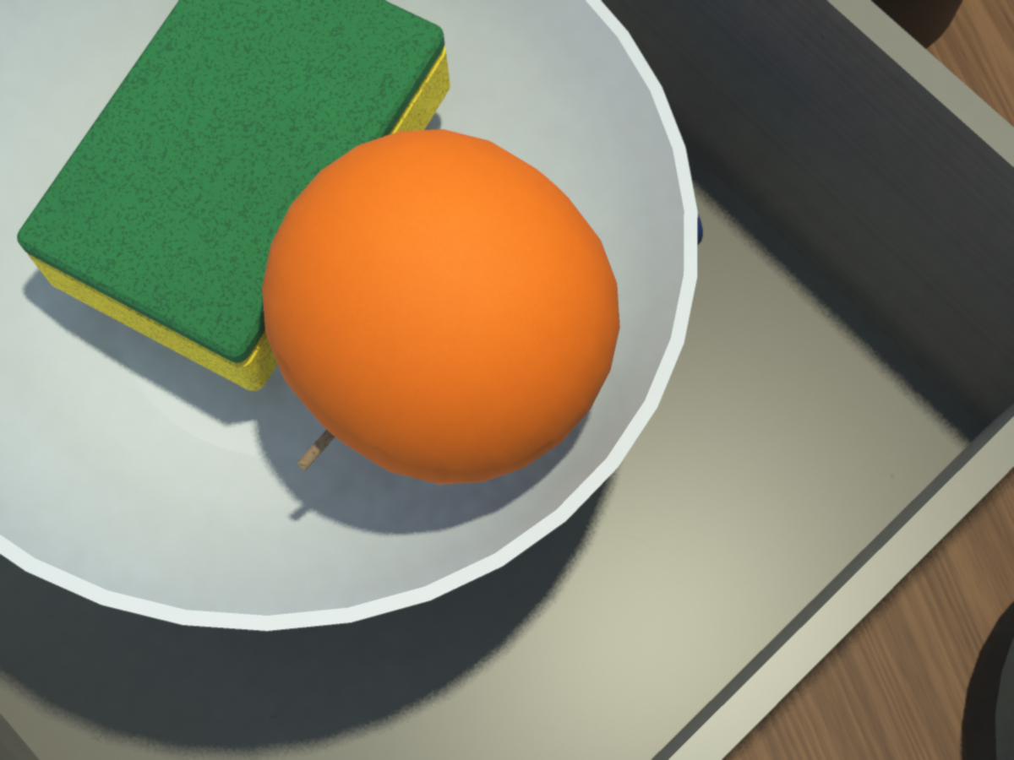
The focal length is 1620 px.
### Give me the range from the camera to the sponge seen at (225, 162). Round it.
approximately 36 cm

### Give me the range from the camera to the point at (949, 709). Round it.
approximately 43 cm

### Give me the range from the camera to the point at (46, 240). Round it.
approximately 36 cm

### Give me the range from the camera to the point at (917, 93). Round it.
approximately 35 cm

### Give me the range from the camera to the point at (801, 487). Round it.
approximately 44 cm

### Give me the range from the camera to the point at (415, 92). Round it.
approximately 37 cm

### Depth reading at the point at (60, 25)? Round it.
approximately 39 cm

